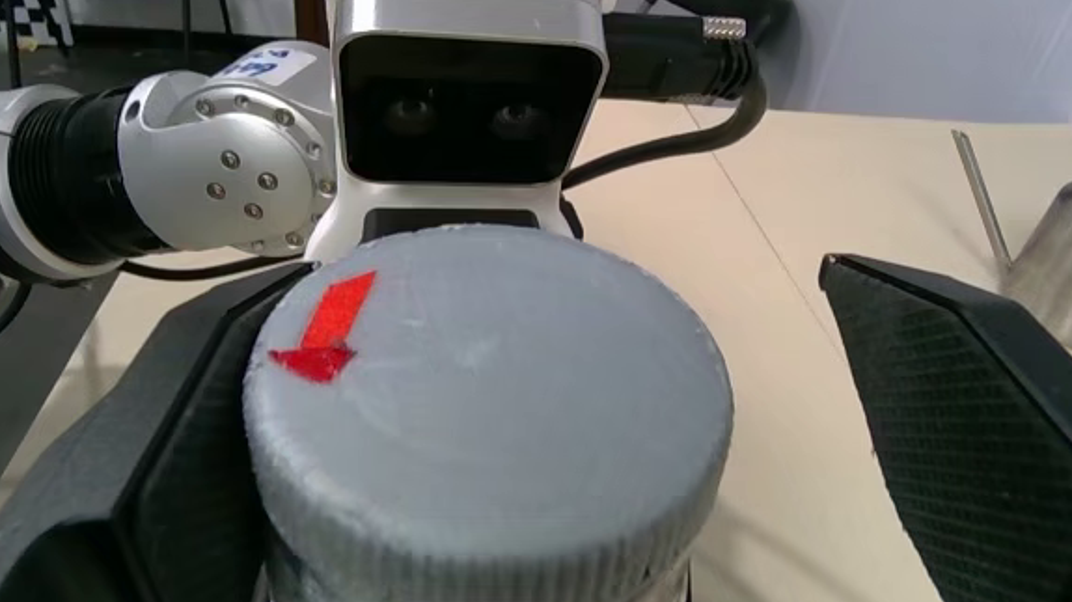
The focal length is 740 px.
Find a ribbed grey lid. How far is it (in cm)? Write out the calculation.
Pixel: (513, 451)
Endpoints: (247, 409), (727, 443)
Size in the image = sqrt((727 - 247)**2 + (443 - 409)**2) = 481 px
True size ~ 4.3 cm
Distance from the camera = focal length * true size / size in the image = 740 * 4.3 / 481 = 6.6 cm
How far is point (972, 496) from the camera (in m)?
0.070
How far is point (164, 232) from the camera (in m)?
0.225
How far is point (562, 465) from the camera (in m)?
0.061
